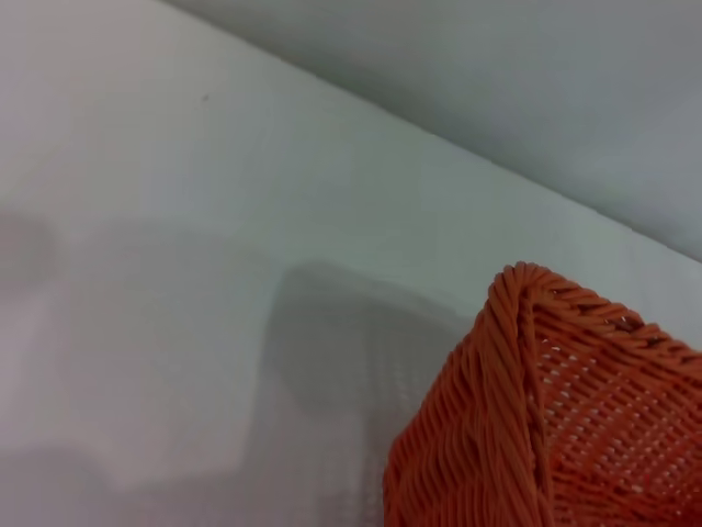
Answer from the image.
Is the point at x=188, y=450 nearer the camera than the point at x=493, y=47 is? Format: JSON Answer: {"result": true}
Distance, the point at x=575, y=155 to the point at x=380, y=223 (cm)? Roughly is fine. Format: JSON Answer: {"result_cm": 18}
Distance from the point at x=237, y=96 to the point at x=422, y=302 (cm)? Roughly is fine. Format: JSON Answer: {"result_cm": 14}
